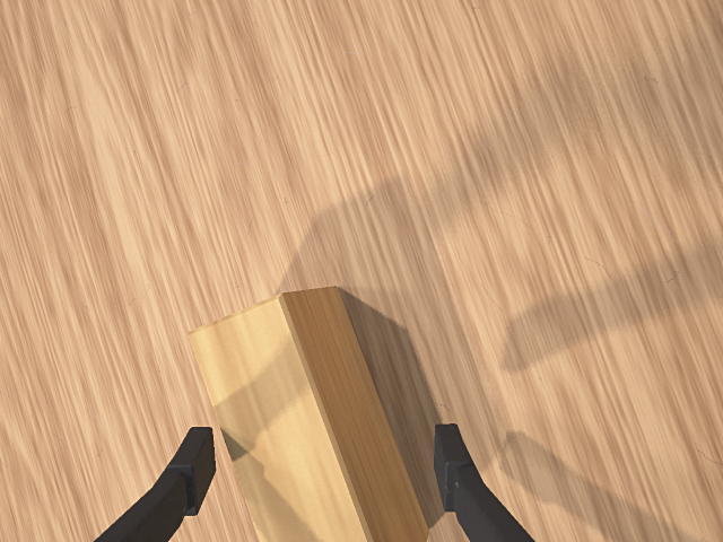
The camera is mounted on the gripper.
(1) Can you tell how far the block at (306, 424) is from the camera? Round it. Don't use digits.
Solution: fifteen centimetres
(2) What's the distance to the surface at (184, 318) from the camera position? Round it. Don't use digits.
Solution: twenty-two centimetres
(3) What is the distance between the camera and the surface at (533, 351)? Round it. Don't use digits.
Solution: eighteen centimetres
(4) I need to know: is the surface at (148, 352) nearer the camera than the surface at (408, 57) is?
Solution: no
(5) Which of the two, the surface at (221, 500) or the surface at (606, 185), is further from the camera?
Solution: the surface at (221, 500)
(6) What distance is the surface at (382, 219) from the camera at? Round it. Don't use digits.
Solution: nineteen centimetres
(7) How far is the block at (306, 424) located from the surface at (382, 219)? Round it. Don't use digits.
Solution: eight centimetres
